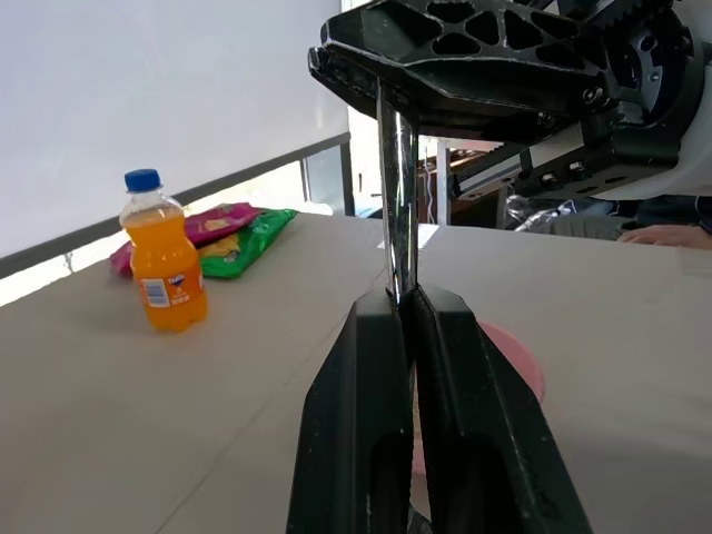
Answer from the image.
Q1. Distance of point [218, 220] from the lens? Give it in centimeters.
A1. 62.9 cm

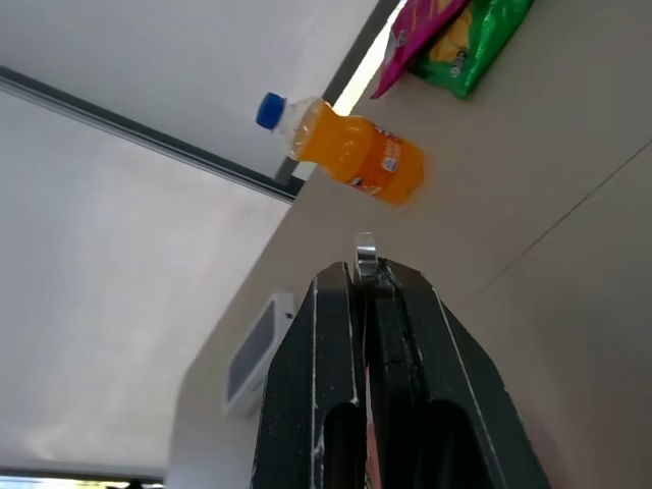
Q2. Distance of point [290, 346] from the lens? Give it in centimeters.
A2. 6.9 cm

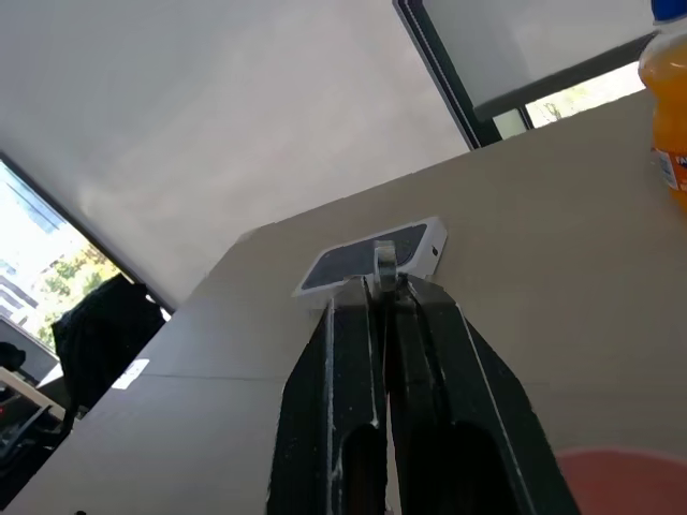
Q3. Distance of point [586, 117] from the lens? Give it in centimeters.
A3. 49.6 cm

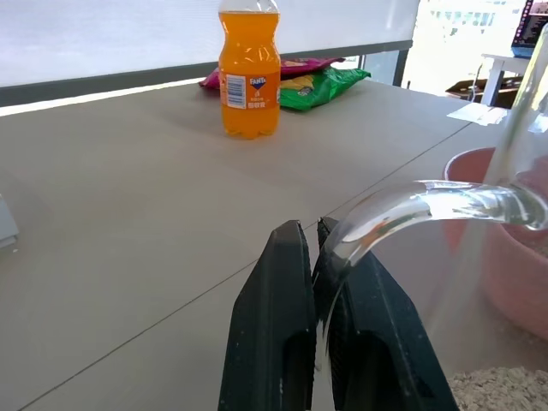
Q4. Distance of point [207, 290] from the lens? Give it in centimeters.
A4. 17.5 cm

